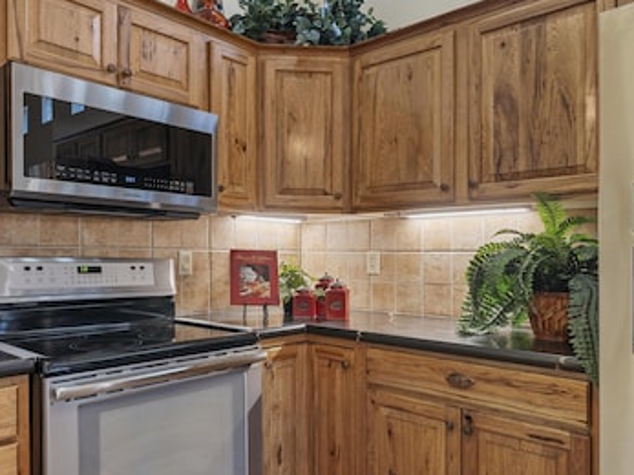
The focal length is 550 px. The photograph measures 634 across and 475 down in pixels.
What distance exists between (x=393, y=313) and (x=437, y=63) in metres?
1.16

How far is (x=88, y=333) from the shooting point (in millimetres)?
2105

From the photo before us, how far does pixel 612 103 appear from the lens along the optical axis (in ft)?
4.53

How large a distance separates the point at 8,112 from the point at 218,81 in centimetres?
87

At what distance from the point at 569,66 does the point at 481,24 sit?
1.31ft

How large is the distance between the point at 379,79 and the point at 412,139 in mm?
332

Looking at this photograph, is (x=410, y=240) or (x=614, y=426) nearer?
(x=614, y=426)

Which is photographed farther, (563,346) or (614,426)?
(563,346)

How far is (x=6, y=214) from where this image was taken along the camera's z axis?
2067 millimetres

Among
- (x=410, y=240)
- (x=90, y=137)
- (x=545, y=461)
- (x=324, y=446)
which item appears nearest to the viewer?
(x=545, y=461)

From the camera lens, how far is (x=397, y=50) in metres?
2.38

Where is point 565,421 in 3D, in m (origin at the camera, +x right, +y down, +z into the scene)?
(0.72, 0.53, 1.57)

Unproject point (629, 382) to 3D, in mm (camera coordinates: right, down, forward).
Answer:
(768, 358, 1330)

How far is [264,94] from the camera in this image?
2525 millimetres

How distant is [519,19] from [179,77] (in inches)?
51.1

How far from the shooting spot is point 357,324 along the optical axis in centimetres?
232

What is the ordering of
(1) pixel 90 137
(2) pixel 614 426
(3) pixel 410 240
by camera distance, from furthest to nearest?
(3) pixel 410 240
(1) pixel 90 137
(2) pixel 614 426

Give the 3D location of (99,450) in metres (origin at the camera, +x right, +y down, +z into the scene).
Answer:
(-0.63, 0.62, 1.59)

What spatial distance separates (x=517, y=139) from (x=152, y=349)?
145 cm

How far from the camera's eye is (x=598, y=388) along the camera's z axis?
1.50 m

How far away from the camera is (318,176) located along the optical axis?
2544 millimetres

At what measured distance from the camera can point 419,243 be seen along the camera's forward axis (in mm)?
2630

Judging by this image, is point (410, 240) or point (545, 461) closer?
point (545, 461)
